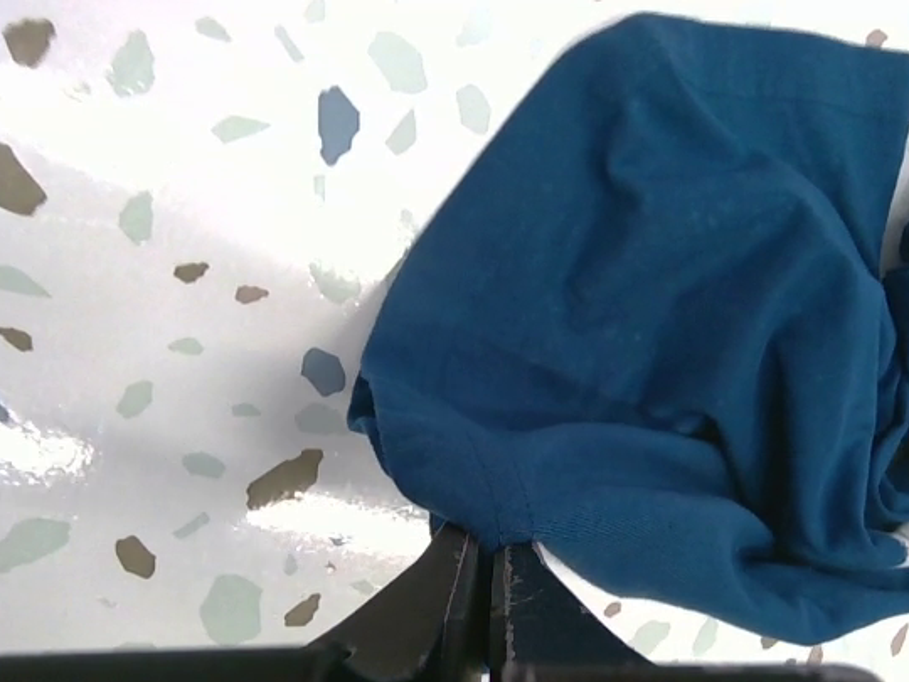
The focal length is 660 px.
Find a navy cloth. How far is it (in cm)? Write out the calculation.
Location: (645, 362)
Edges: (680, 603), (852, 46)
Size in pixels = √((852 - 680)² + (603 - 46)²) = 583 px
Real size ≈ 24.1 cm
Distance = focal length × real size / size in pixels = 660 × 24.1 / 583 = 27.3 cm
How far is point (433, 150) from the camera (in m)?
0.207
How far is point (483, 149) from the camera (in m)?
0.215
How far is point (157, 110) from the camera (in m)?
0.172
